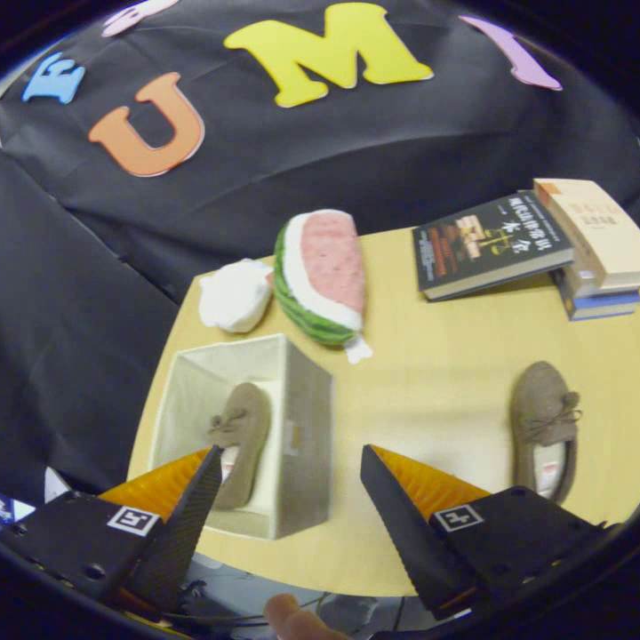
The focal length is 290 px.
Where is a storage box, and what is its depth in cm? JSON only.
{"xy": [265, 361], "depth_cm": 39.8}
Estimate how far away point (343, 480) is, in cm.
34.6
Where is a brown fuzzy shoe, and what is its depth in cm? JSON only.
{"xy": [241, 425], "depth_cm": 39.3}
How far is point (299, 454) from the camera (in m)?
0.28
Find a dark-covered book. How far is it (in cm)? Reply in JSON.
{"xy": [493, 243], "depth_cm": 35.8}
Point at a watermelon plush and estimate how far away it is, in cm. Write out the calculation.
Pixel: (320, 276)
Opposite edges: (273, 278), (364, 278)
Apparent span = 364 − 273 = 91 px
Actual span ≈ 14.2 cm
Depth = focal length × actual span ÷ apparent span = 290 × 14.2 ÷ 91 = 45.3 cm
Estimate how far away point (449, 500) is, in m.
0.08
